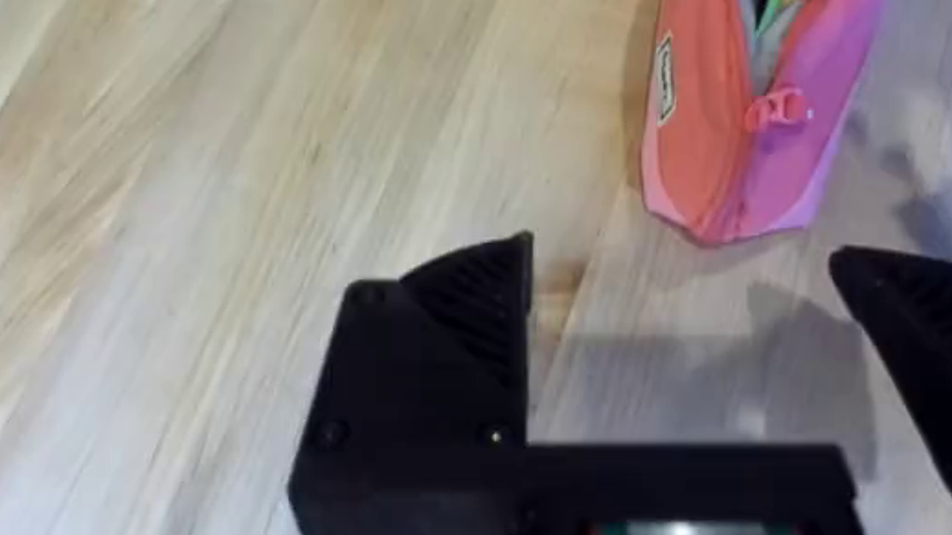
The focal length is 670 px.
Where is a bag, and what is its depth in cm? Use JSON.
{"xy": [748, 92], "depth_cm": 23.9}
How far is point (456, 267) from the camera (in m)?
0.174
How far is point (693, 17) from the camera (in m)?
0.260
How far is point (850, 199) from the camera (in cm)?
31.1
